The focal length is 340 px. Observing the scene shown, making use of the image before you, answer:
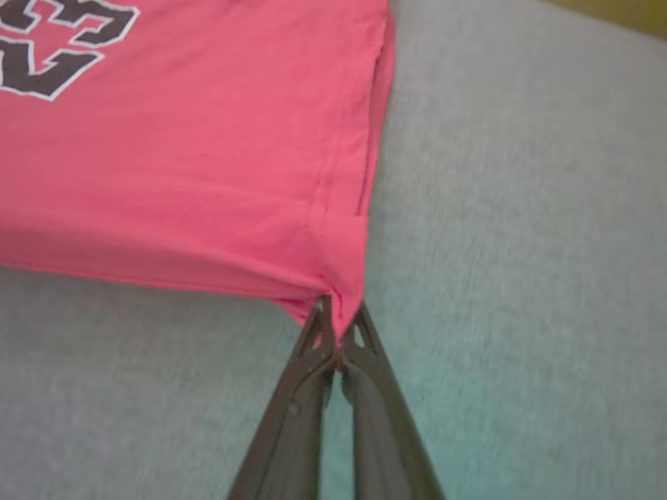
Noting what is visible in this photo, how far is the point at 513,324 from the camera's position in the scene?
143mm

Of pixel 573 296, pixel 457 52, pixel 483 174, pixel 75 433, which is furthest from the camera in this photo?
pixel 457 52

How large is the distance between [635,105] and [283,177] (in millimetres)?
218

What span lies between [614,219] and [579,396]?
0.091m

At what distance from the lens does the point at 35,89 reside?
0.548ft

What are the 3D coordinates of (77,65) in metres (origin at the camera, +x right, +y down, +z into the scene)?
(-0.129, -0.093, 0.176)

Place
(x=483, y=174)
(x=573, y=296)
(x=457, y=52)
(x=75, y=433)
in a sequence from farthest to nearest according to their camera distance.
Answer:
(x=457, y=52)
(x=483, y=174)
(x=573, y=296)
(x=75, y=433)

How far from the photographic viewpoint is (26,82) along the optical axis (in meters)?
0.169

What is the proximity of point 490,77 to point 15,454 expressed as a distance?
0.948ft

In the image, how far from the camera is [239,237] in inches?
5.26

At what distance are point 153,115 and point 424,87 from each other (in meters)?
0.140

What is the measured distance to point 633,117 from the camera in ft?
0.658

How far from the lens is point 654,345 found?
0.470ft

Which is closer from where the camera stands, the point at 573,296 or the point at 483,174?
the point at 573,296

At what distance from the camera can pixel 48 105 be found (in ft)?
0.534

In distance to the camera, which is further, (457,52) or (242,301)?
(457,52)

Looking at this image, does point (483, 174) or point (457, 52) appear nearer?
point (483, 174)

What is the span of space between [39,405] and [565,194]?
0.821 feet

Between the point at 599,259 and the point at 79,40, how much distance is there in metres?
0.285

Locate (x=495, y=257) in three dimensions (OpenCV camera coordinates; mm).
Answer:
(73, 3, 154)

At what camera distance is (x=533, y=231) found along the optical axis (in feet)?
0.528

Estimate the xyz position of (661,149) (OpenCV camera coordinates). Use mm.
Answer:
(186, -57, 192)

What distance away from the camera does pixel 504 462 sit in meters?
0.123
